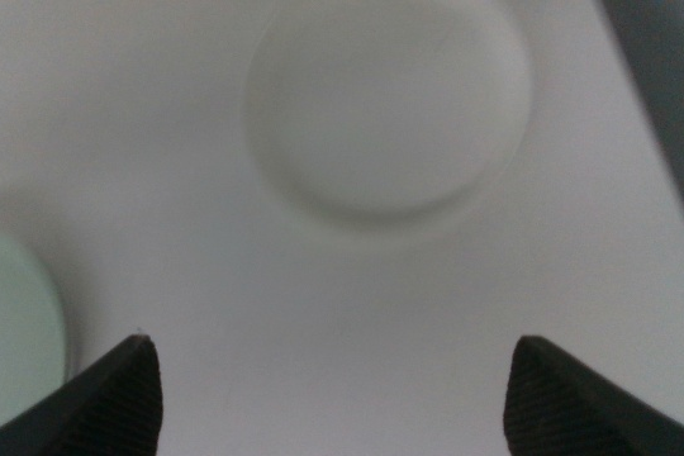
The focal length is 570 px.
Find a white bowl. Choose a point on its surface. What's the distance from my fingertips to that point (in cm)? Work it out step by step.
Where the fingertips would meet: pixel (333, 379), depth ≈ 11.9 cm
White bowl: pixel (388, 108), depth ≈ 39.0 cm
Forward = object depth - fingertip depth = 39.0 - 11.9 = 27.1 cm
Right of the fingertips ≈ 5.2 cm
Down from the fingertips ≈ -11.2 cm
Straight-line distance = sqrt(forward^2 + right^2 + down^2) = sqrt(27.1^2 + 5.2^2 + (-11.2)^2) = 29.8 cm
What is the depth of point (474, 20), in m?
0.39
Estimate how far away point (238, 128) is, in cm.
41.8
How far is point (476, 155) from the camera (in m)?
0.37
